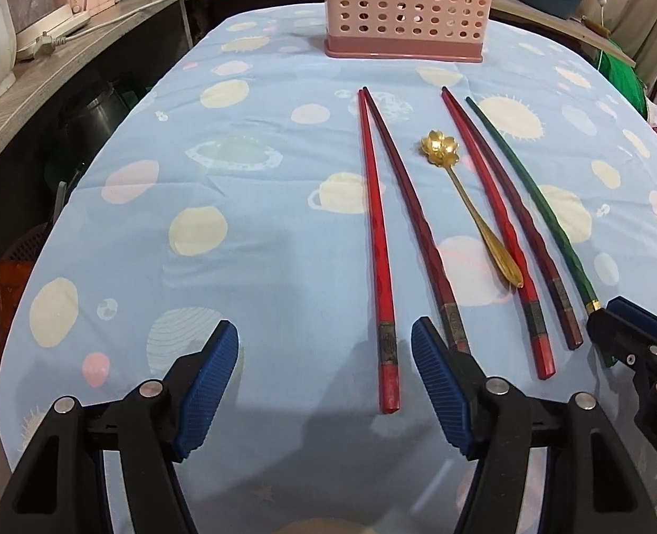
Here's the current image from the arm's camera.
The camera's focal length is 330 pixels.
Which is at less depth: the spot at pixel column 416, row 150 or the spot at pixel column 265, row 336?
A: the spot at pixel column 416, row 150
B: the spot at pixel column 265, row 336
B
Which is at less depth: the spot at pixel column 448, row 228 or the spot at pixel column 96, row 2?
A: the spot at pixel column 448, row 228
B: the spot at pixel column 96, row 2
A
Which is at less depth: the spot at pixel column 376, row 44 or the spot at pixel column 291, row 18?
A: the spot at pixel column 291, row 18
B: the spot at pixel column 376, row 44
B
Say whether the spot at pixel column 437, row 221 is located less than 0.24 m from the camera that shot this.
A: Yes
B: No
A
